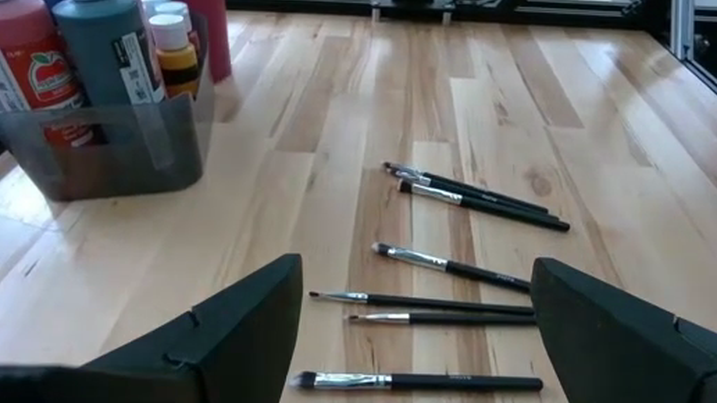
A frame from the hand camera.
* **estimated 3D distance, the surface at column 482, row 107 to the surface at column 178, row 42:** 30.4 centimetres.
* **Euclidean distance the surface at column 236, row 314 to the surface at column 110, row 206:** 33.3 centimetres.
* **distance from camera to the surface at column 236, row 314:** 7.4 centimetres.
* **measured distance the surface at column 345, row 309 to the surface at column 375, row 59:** 38.9 centimetres.
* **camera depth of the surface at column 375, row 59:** 58.0 centimetres.
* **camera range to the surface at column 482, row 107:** 48.4 centimetres.
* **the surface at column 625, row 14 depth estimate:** 67.0 centimetres.
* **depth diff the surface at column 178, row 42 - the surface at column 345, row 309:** 10.1 centimetres.
